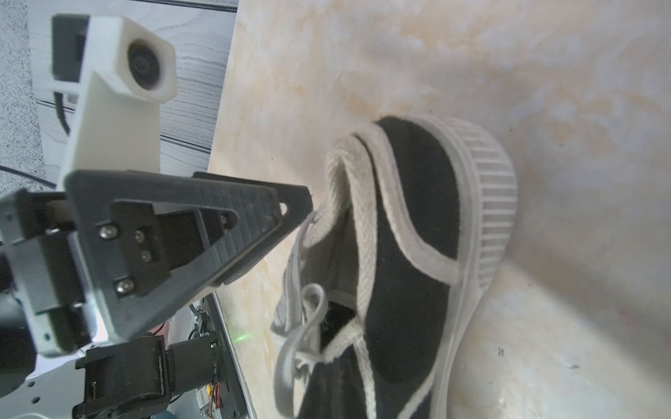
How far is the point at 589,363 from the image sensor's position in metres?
0.101

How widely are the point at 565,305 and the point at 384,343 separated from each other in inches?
3.02

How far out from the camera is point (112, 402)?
0.900 ft

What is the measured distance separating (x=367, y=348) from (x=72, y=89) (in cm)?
15.8

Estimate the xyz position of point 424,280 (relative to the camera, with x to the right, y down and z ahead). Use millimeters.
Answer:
(30, 22, 90)

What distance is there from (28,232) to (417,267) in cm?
13.4

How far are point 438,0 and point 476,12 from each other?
2.6cm

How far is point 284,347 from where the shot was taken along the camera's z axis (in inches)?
3.77

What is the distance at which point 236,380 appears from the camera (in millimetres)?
343

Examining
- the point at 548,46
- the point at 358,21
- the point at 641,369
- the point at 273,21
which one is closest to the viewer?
the point at 641,369

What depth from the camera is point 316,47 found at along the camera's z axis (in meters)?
0.234

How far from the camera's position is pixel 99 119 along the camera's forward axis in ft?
0.375

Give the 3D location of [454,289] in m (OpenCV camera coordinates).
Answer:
(0.043, 0.027, 0.097)

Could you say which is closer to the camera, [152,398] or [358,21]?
[358,21]

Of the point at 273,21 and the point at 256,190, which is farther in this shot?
the point at 273,21

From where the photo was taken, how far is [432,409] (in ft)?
0.378

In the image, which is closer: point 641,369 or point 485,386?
point 641,369

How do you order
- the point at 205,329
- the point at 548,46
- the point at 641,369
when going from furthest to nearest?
1. the point at 205,329
2. the point at 548,46
3. the point at 641,369

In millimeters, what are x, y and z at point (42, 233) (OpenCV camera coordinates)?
(-107, 8, 96)

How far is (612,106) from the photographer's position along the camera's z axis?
98 mm

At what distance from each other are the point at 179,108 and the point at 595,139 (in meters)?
0.539

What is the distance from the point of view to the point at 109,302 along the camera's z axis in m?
0.093

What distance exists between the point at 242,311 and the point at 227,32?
0.400m
